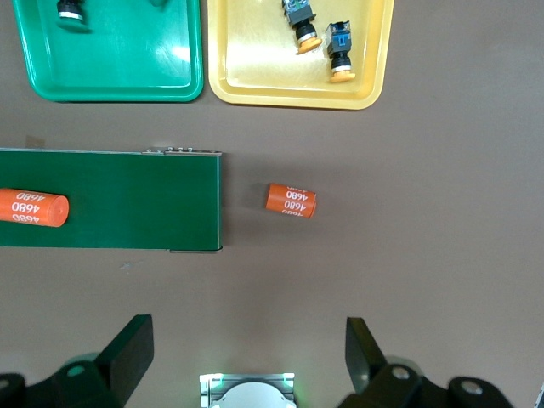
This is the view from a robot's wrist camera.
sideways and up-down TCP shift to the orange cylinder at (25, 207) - 33.3 centimetres left, 2.2 centimetres up.
